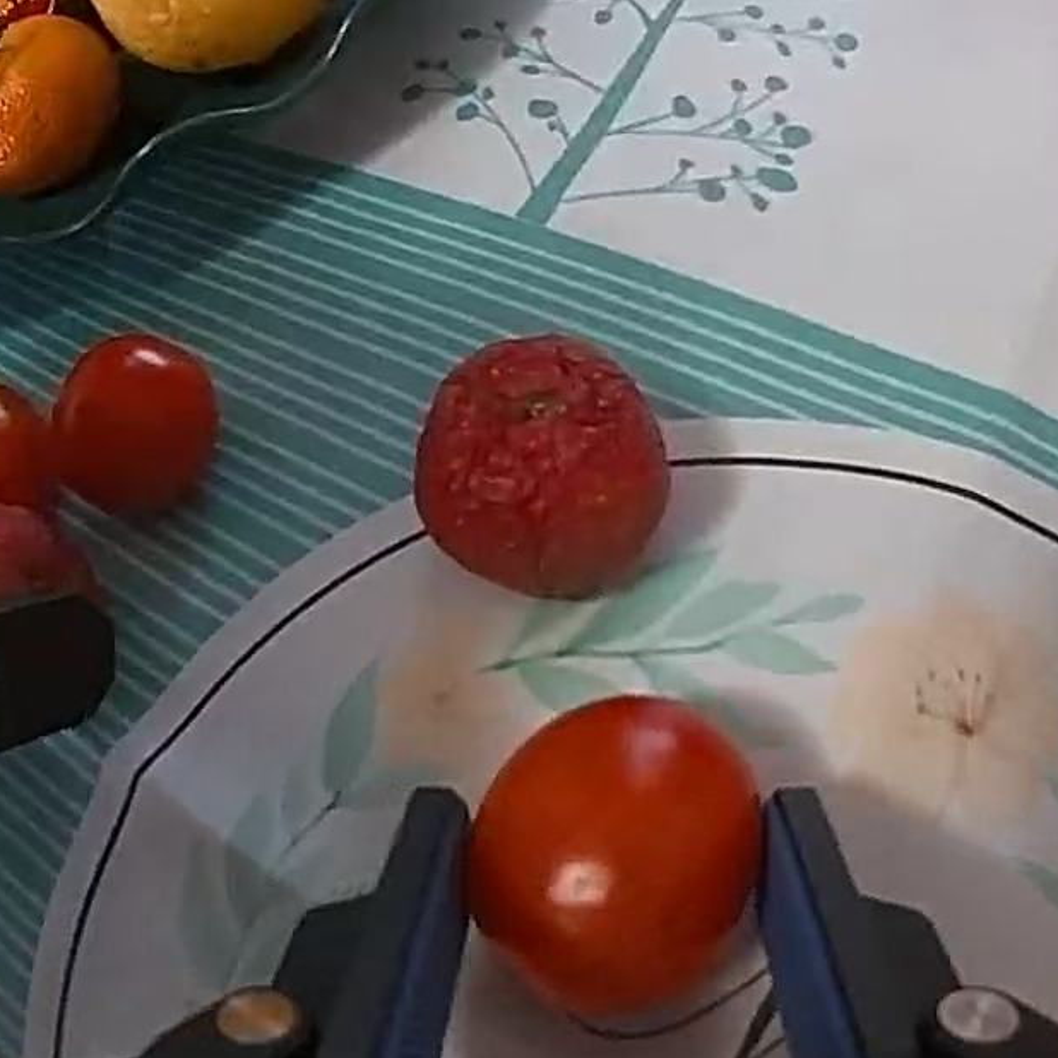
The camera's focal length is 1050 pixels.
Could you tell me the width of the large red tomato at [612, 861]?
1.4 in
Give me the depth of the large red tomato at [612, 861].
4.2 in
